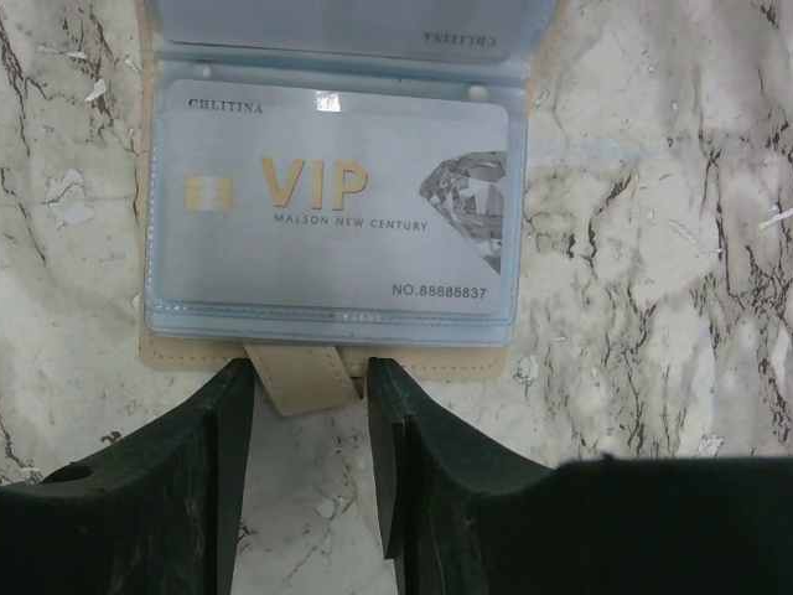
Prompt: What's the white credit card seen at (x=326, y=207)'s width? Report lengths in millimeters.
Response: 54 millimeters

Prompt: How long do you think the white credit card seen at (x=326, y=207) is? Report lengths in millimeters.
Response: 87 millimeters

